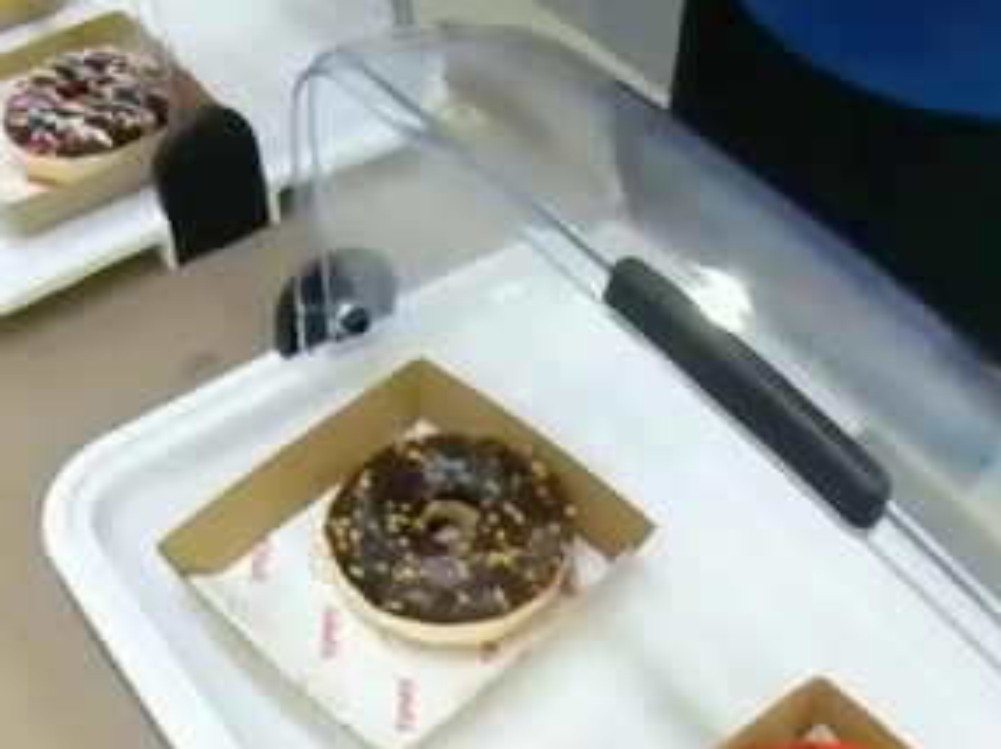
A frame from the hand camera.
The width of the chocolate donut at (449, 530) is 9 centimeters.
